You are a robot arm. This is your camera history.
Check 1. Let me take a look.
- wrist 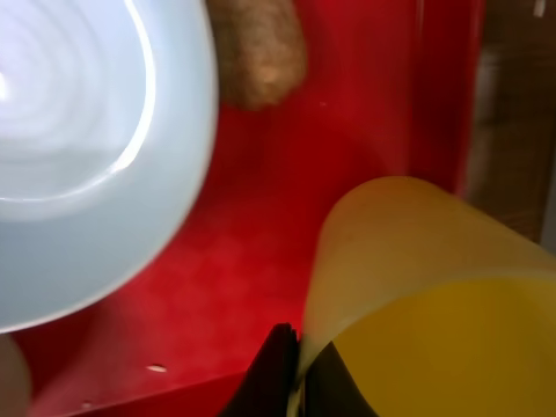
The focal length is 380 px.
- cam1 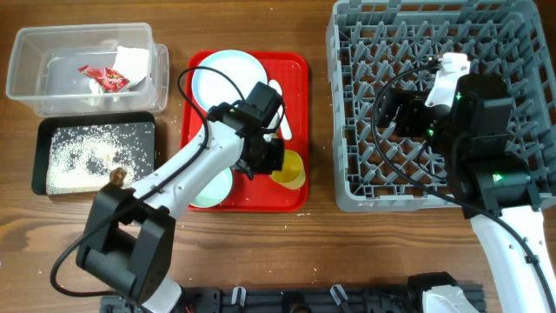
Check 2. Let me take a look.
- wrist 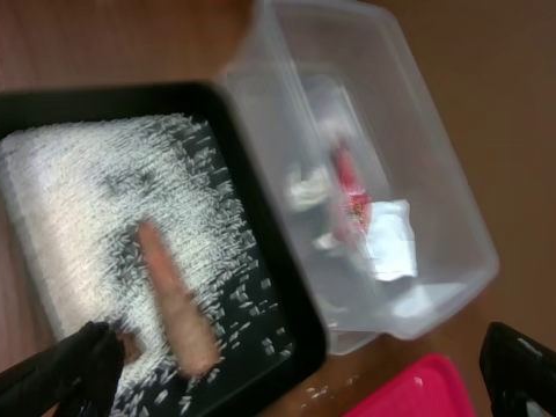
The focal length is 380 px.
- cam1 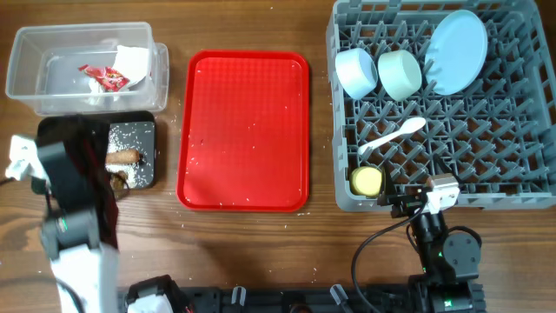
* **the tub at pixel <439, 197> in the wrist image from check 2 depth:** 41 centimetres
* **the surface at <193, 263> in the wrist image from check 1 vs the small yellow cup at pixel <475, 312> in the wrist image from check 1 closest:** The small yellow cup at pixel <475, 312> in the wrist image from check 1
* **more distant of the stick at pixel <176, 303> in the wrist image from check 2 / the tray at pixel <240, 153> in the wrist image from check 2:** The tray
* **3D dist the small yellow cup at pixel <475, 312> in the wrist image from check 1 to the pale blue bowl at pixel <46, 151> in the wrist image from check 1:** 16 centimetres
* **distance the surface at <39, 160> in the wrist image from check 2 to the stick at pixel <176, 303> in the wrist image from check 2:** 15 centimetres
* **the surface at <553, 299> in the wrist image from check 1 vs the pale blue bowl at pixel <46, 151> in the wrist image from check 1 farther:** The pale blue bowl at pixel <46, 151> in the wrist image from check 1
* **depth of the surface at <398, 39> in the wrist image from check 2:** 42 centimetres
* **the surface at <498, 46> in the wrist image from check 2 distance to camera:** 46 centimetres
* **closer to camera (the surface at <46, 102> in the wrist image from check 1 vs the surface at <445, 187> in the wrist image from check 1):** The surface at <46, 102> in the wrist image from check 1
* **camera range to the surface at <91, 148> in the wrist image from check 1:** 13 centimetres
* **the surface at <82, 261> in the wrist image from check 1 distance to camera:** 11 centimetres
